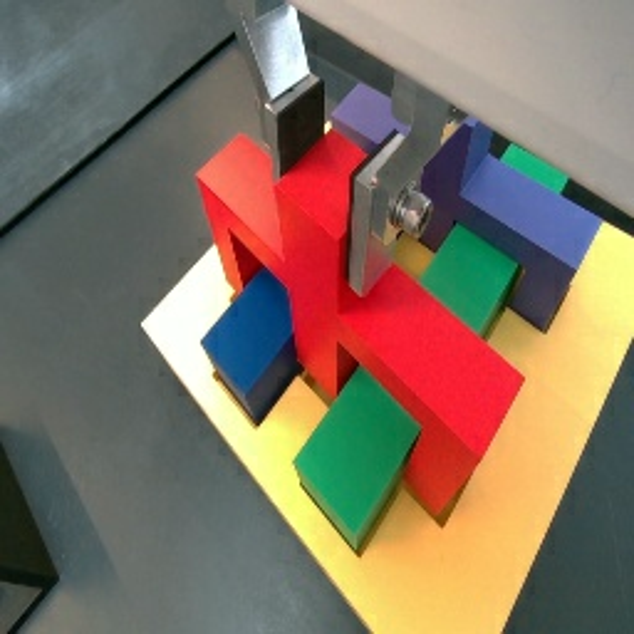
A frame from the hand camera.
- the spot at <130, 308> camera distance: 322 millimetres
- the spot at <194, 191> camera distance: 369 millimetres
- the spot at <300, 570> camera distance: 228 millimetres
